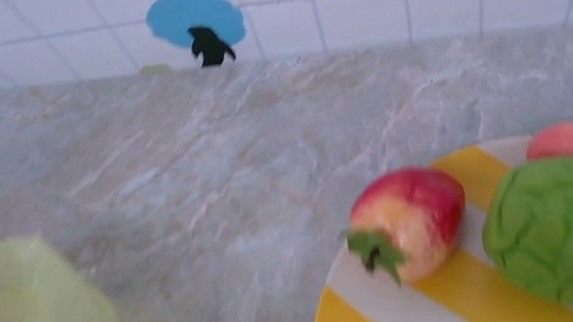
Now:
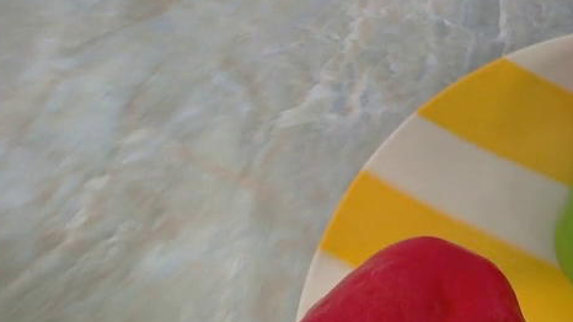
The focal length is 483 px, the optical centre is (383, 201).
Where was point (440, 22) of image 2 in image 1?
[443, 125]
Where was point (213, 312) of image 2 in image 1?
[273, 278]
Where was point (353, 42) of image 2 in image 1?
[388, 132]
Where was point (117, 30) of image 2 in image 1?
[243, 111]
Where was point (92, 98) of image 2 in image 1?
[220, 148]
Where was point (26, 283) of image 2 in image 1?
[156, 250]
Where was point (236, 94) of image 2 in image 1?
[311, 154]
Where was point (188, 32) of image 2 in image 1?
[287, 116]
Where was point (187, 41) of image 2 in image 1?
[286, 121]
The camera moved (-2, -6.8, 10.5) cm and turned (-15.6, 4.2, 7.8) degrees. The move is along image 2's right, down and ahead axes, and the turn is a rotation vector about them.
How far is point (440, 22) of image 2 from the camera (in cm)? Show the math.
Same point in image 1: (443, 125)
Lens distortion: small
With the camera's turn undone = (443, 125) rotated by (15.6, -4.2, -7.8) degrees = (390, -24)
Disparity in x = 390 - 440 = -50 px
Pixels from centre = 390 - 383 = 7 px
Depth = (focal length * move right - pixels from centre * move ahead) / disparity = (483 * (-2) - 7 * 10.5) / (-50) = (-966 - 73.5) / (-50) = -1039.5 / (-50) = 20.8 cm
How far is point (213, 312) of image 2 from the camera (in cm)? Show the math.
Same point in image 1: (273, 278)
Lens distortion: small
With the camera's turn undone = (273, 278) rotated by (15.6, -4.2, -7.8) degrees = (239, 163)
Disparity in y = 163 - 312 = -149 px
Pixels from centre = 163 - 201 = -38 px
Depth = (focal length * move down - pixels from centre * move ahead) / disparity = (483 * (-6.8) - (-38) * 10.5) / (-149) = (-3284.4 - (-399)) / (-149) = -2885.4 / (-149) = 19.4 cm
